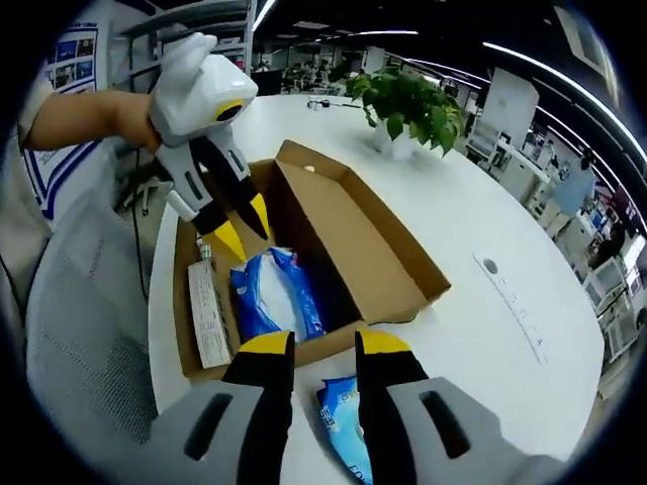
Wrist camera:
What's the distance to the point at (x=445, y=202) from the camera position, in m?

0.481 m

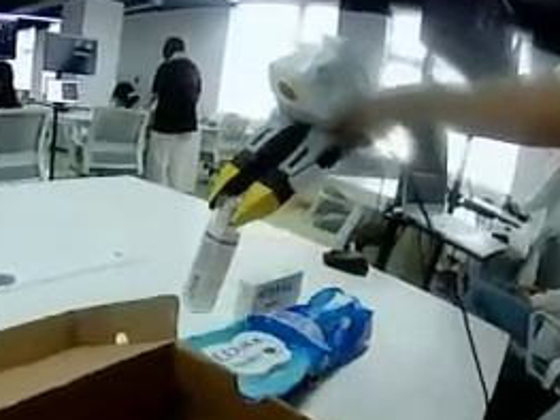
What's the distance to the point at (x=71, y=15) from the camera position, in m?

5.439 m

